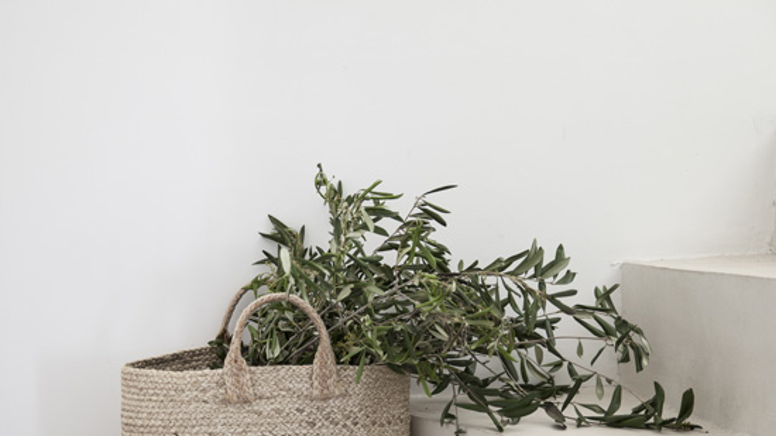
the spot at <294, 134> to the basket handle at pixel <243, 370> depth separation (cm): 30
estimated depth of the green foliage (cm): 204
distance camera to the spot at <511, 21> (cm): 232
